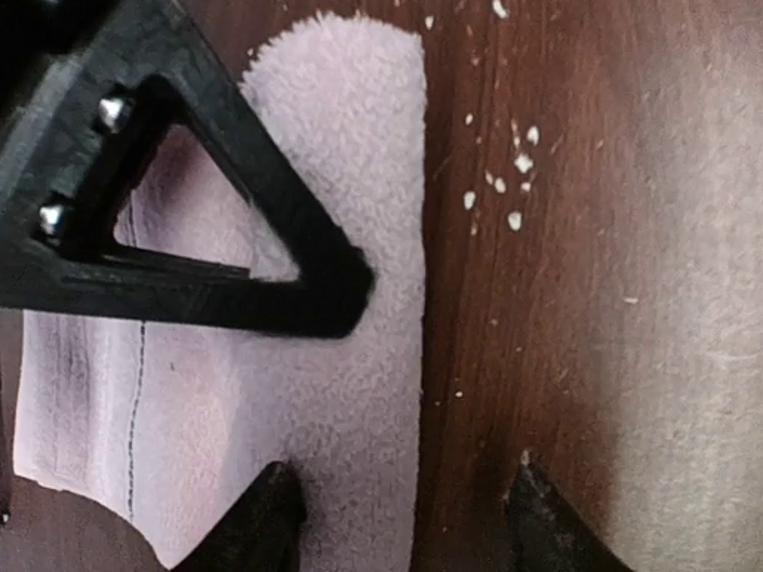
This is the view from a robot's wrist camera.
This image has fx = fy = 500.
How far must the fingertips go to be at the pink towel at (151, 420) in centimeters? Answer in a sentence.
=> That's about 8.8 centimeters.
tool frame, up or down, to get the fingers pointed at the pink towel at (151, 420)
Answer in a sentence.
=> It's down in the gripper's frame.
